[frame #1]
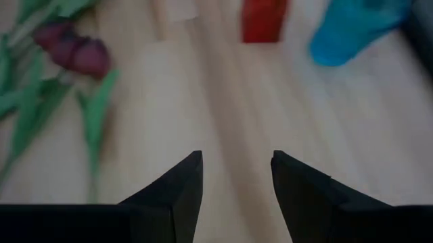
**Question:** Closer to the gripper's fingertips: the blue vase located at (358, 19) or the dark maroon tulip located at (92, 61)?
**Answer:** blue vase

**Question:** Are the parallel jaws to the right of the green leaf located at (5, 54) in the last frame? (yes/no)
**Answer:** Yes.

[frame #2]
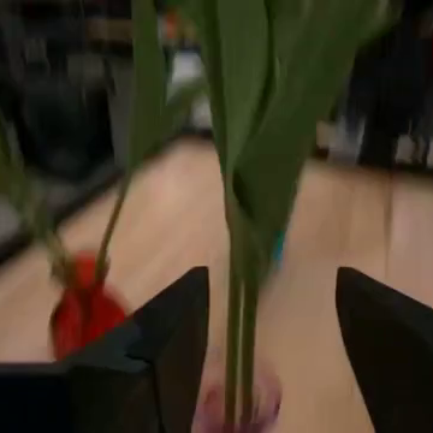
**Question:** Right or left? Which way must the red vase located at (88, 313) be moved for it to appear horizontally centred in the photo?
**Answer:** right

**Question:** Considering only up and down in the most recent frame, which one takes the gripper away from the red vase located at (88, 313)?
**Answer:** up

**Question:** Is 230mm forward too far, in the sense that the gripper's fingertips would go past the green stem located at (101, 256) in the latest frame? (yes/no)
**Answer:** Yes.

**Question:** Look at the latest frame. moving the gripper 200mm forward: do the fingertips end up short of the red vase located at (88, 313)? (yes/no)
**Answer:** No.

